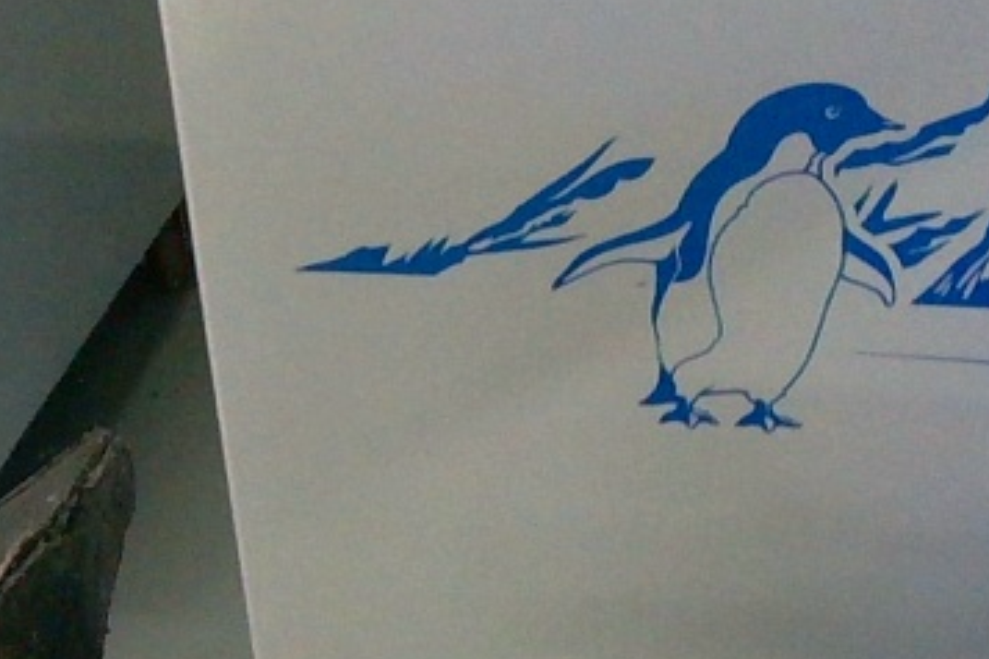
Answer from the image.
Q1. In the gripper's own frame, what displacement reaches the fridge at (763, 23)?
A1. right: 2.7 inches; down: 1.0 inches; forward: 8.0 inches

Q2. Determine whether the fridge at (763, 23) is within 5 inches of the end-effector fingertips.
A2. nope

